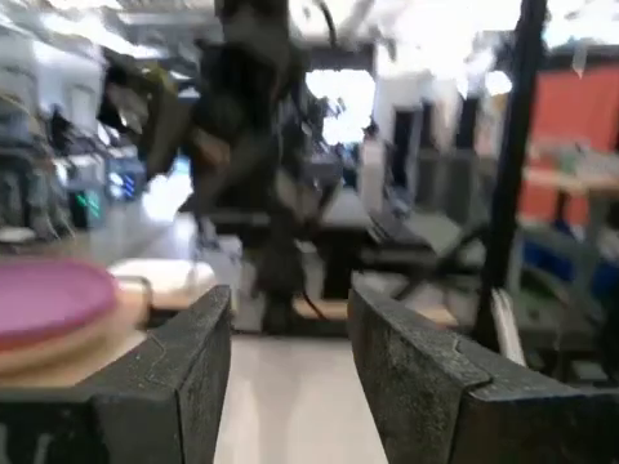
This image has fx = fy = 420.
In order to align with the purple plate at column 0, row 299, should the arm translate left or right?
left
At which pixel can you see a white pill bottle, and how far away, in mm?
not in view
